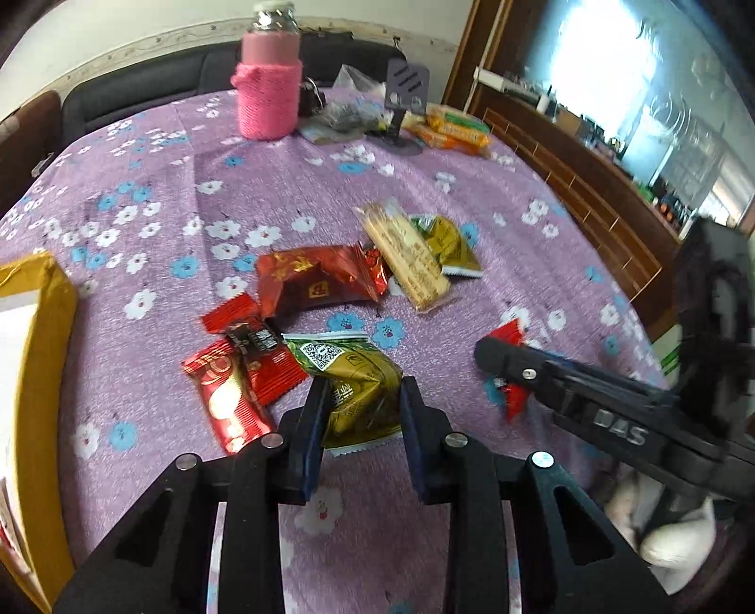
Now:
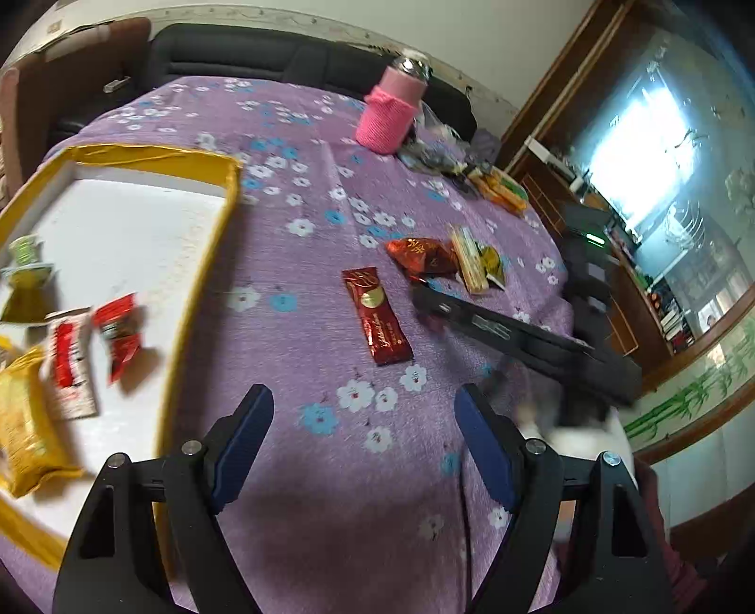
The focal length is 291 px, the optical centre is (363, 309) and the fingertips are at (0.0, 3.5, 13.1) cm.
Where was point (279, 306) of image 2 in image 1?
[119, 444]
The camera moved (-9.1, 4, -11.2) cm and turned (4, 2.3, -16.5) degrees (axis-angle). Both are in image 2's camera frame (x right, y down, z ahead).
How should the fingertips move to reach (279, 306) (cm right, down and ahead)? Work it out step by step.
Same point in image 1: (119, 444)
Lens distortion: too large to triangulate
Depth by eye: about 20.4 cm
Right of the camera = (x - centre x) * depth / focal length = (279 - 363) * 20.4 / 291 = -5.9 cm
Down from the camera = (y - centre y) * depth / focal length = (306 - 309) * 20.4 / 291 = -0.2 cm
From the fingertips = (right, down, depth) - fingertips = (-5.9, -0.2, 20.4) - (0.0, 3.5, 13.1) = (-5.9, -3.7, 7.3) cm
Between the fingers? no
